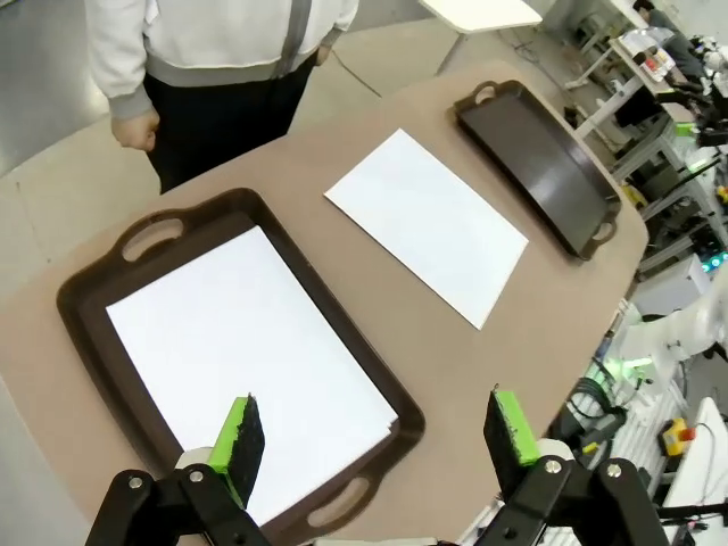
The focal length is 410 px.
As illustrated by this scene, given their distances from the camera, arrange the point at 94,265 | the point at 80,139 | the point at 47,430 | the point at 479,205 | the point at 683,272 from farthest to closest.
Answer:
the point at 683,272, the point at 80,139, the point at 479,205, the point at 94,265, the point at 47,430

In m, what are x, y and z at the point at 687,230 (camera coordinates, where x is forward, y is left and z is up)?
(2.000, -1.977, 0.367)

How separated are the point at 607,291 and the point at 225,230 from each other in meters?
0.71

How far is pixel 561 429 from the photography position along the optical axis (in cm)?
74.3

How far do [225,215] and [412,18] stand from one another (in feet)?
9.06

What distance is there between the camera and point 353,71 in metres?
2.05

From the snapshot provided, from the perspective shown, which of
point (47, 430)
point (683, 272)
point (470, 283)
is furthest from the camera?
point (683, 272)

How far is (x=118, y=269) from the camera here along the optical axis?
42.8 centimetres

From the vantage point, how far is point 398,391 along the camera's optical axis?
0.49 meters

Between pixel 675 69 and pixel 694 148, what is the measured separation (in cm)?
57.0

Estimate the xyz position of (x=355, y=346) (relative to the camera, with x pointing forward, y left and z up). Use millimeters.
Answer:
(498, 19, -70)

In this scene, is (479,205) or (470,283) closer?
(470,283)

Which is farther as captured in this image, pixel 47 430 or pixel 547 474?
pixel 47 430

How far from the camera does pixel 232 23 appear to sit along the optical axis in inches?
17.40

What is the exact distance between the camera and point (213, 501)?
0.272ft

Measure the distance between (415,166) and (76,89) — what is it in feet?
6.20

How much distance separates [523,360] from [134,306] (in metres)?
0.55

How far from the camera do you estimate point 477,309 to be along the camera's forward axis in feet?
1.96

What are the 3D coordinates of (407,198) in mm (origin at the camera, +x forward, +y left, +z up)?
(623, -58, 141)

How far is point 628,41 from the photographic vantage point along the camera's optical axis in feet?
5.19

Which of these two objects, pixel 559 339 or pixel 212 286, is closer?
pixel 212 286

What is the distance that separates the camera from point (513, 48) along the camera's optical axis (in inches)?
116.24

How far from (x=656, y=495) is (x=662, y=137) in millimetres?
1786
